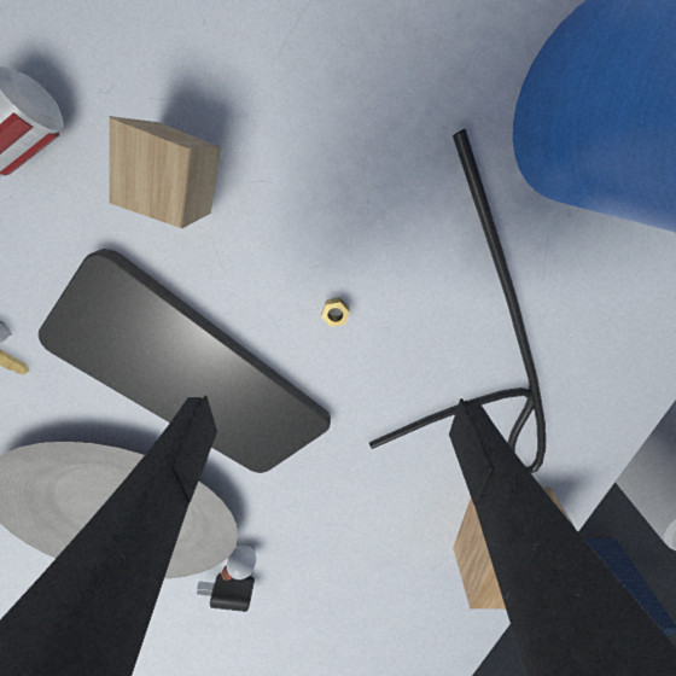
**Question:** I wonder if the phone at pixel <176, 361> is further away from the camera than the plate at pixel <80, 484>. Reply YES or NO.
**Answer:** NO.

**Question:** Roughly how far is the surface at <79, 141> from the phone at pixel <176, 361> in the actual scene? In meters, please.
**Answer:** About 0.106 meters.

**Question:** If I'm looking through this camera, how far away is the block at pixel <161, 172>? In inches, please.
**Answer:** About 4.3 inches.

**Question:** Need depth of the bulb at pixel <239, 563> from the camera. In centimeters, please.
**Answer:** About 27.4 centimeters.

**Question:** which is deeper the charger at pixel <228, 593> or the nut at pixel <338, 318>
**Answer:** The charger.

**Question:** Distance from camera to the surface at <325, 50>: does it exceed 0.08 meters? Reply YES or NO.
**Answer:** YES.

